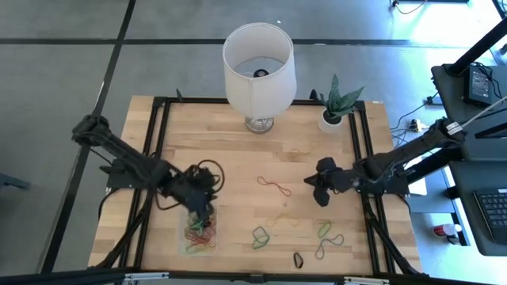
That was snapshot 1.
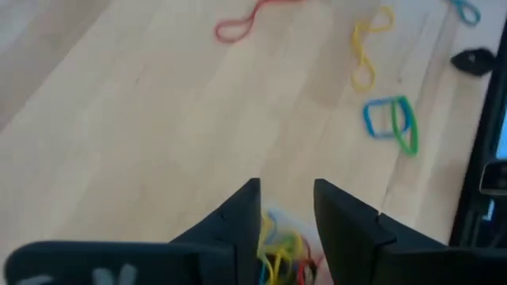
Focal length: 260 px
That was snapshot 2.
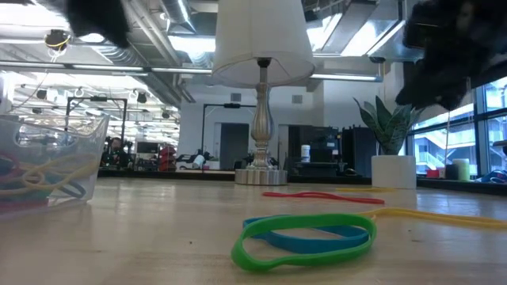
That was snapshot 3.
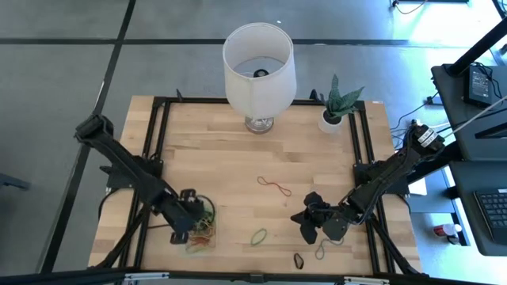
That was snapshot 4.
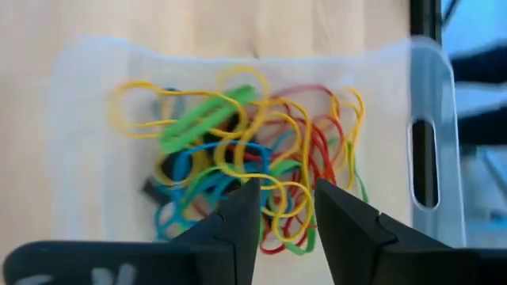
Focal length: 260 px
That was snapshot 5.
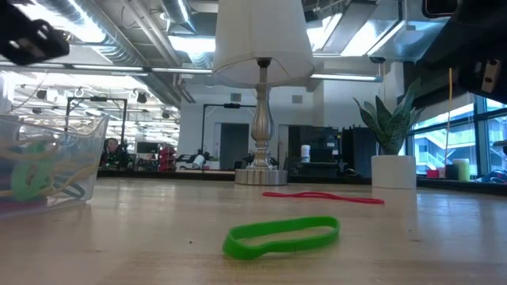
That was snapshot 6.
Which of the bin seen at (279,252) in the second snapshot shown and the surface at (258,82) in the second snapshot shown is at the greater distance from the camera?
Of the bin seen at (279,252) in the second snapshot shown and the surface at (258,82) in the second snapshot shown, the more remote from the camera is the surface at (258,82) in the second snapshot shown.
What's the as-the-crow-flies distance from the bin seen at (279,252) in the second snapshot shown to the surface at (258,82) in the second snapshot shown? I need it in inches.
As the crow flies, the bin seen at (279,252) in the second snapshot shown to the surface at (258,82) in the second snapshot shown is 7.2 inches.
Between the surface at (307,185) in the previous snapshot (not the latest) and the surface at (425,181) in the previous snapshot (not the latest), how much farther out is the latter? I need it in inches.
Taking the surface at (307,185) in the previous snapshot (not the latest) as the reference, the surface at (425,181) in the previous snapshot (not the latest) is farther away by 1.8 inches.
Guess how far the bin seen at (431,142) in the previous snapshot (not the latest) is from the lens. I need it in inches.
The bin seen at (431,142) in the previous snapshot (not the latest) appears at a camera distance of 9.0 inches.
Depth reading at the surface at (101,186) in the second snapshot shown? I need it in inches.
Looking through the camera, the surface at (101,186) in the second snapshot shown is about 9.5 inches away.
